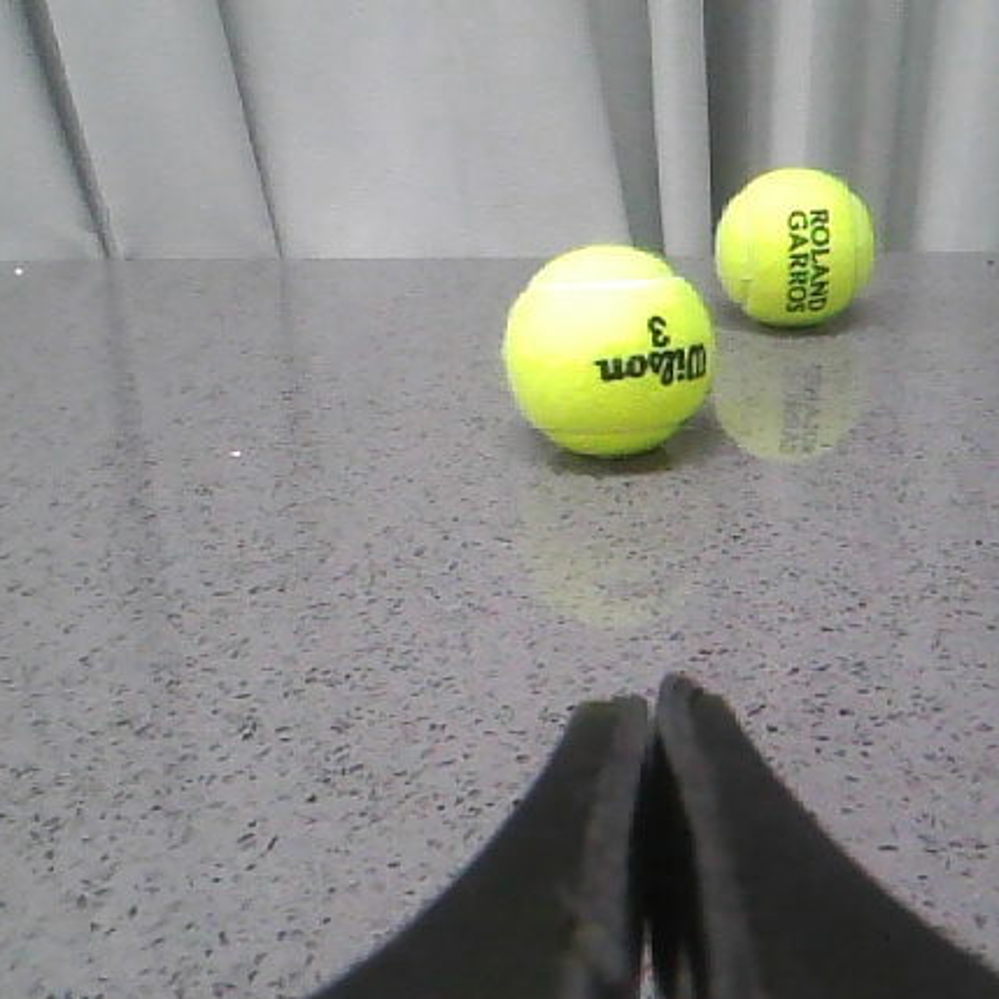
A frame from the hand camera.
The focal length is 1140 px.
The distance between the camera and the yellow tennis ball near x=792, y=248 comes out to 0.469 m.
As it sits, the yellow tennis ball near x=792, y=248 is 0.062 m tall.
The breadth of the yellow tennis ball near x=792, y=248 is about 0.067 m.
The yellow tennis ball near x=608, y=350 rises 0.064 m from the work surface.
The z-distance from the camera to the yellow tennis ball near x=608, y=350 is 0.342 m.
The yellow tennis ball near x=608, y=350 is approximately 0.066 m in width.
